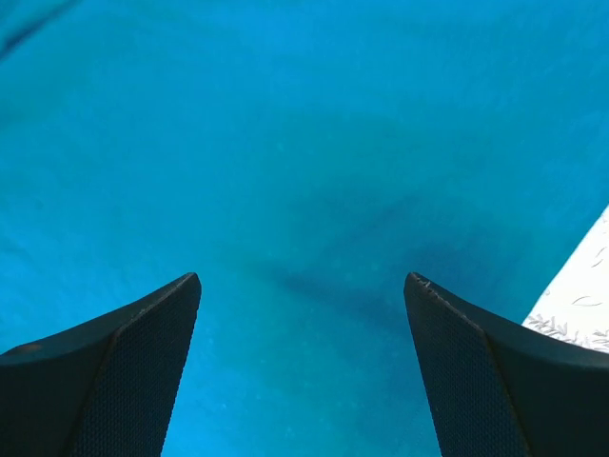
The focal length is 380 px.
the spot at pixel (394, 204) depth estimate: 200 mm.
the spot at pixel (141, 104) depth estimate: 258 mm.
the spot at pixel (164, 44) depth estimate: 251 mm.
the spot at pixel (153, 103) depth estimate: 254 mm.
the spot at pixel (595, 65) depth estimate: 169 mm.
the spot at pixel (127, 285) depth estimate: 264 mm.
